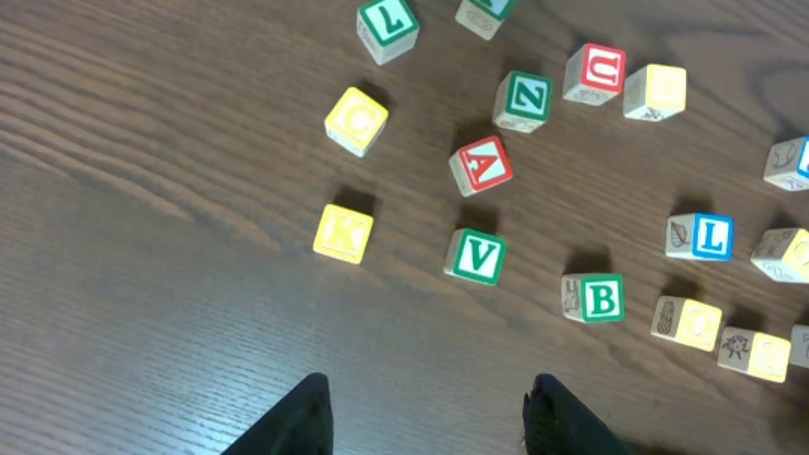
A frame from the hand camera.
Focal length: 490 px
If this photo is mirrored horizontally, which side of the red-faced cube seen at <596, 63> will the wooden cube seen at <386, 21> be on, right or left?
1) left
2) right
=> 2
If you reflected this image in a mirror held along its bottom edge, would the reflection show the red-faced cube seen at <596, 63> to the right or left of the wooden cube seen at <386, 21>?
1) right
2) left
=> 1
